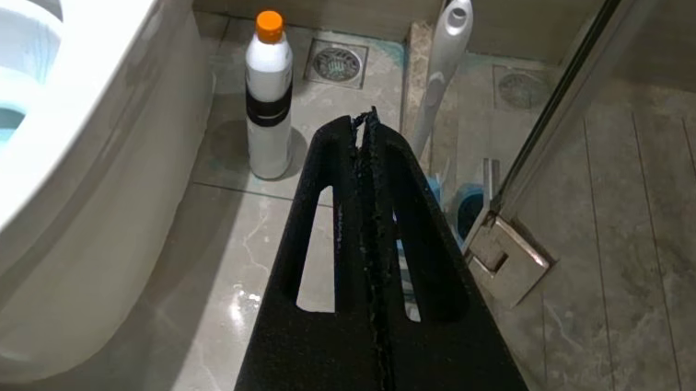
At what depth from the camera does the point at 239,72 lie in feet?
3.243

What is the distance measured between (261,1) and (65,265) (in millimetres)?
628

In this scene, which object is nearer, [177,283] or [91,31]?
[91,31]

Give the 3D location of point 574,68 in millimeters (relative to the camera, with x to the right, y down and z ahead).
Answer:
(137, -78, 373)

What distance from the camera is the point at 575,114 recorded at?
39.0cm

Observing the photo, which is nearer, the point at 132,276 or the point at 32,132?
the point at 32,132

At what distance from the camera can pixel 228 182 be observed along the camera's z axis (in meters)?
0.870

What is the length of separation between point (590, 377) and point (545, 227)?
39.2 centimetres

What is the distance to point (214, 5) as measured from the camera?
1.045m

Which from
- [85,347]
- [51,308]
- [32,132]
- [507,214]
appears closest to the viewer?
[32,132]

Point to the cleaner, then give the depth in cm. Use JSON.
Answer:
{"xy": [268, 97], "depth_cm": 73.2}

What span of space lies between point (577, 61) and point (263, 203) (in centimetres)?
56.6

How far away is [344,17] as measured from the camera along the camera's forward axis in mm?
1034

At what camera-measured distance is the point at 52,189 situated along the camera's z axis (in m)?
0.411

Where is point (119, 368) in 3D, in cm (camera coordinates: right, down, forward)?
(-28.1, 21.2, 71.7)

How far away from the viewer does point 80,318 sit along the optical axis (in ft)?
2.147

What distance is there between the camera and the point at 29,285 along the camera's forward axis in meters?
0.487

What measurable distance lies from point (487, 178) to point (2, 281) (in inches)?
15.55

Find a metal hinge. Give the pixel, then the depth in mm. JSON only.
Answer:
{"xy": [506, 258], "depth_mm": 521}
